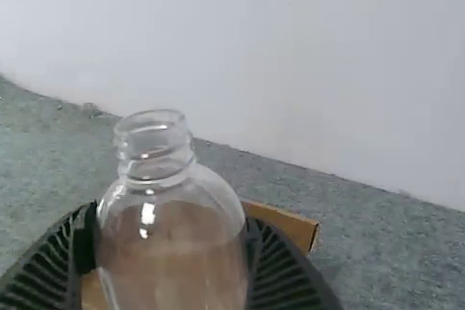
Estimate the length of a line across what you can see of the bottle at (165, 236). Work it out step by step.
Actual size ≈ 3.8 cm
Endpoints: (101, 236), (243, 236)
Apparent size = 243 - 101 = 142 px
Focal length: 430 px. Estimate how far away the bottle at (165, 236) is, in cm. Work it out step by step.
Depth = focal length · actual size / apparent size = 430 · 3.8 / 142 = 11.5 cm
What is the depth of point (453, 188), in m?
0.420
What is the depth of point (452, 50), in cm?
38.3
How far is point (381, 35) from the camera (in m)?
0.407
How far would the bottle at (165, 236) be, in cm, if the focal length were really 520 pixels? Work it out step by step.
Depth = focal length · actual size / apparent size = 520 · 3.8 / 142 = 13.9 cm
